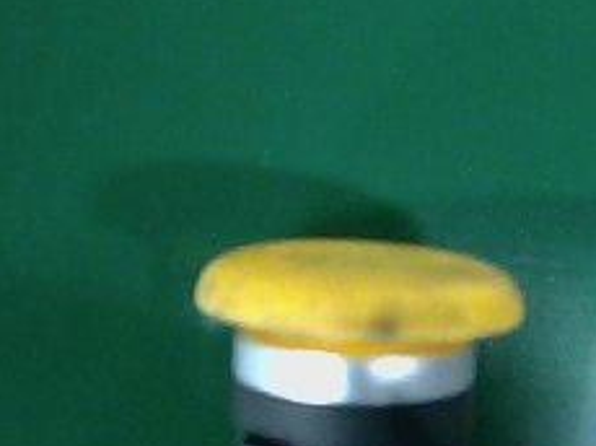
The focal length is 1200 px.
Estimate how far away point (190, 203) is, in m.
0.154
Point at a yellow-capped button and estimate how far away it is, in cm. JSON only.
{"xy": [356, 299], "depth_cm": 13.4}
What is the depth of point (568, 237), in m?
0.162
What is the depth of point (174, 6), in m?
0.151
